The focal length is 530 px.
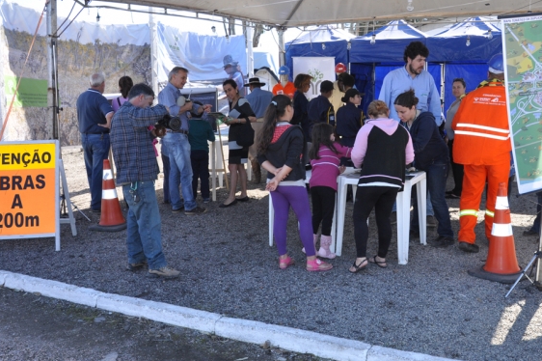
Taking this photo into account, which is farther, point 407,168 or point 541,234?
point 407,168

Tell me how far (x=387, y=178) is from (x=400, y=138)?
394 millimetres

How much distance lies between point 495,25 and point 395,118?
7.70 metres

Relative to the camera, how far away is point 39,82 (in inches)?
404

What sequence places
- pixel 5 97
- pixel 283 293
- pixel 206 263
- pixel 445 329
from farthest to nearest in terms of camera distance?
pixel 5 97, pixel 206 263, pixel 283 293, pixel 445 329

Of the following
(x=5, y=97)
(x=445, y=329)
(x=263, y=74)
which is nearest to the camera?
(x=445, y=329)

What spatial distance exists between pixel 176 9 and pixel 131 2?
1128mm

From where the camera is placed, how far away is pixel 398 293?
474cm

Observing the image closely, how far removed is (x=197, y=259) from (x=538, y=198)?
436 cm

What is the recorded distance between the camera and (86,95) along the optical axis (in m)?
7.59

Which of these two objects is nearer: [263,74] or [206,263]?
[206,263]

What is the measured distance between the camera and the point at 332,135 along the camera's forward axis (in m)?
5.48

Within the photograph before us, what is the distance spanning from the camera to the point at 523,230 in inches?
267

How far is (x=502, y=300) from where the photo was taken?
452cm

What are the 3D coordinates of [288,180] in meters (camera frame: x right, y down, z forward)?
(0.17, 0.00, 5.02)

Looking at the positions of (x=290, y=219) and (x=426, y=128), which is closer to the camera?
(x=426, y=128)

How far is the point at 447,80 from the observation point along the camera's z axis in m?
12.7

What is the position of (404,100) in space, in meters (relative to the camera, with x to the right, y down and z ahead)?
(1.39, -0.83, 5.52)

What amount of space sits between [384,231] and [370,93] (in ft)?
28.8

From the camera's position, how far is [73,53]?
596 inches

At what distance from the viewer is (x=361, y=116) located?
7556 mm

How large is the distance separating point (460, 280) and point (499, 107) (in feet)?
5.89

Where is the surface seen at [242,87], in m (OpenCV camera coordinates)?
(-0.72, -2.37, 13.62)
